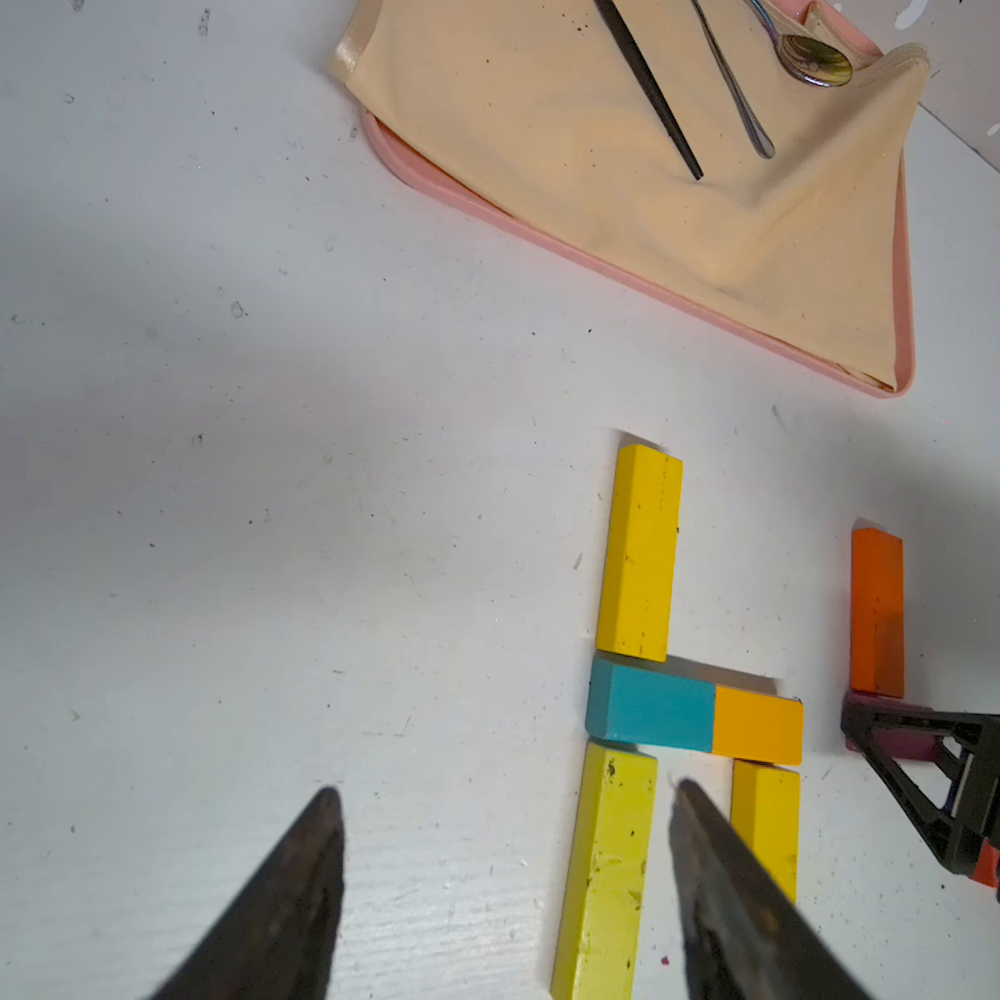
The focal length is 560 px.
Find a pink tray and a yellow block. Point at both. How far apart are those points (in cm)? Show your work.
Pink tray: at (408, 164), depth ≈ 23.5 cm
Yellow block: at (597, 946), depth ≈ 21.6 cm
Difference in the image plane ≈ 30.3 cm
Depth difference = 23.5 - 21.6 = 1.9 cm
Distance = √(difference in the image plane² + depth difference²) = √(30.3² + 1.9²) = 30.4 cm
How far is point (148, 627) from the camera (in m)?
0.180
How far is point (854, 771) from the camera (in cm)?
31.4
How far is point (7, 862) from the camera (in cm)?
15.7
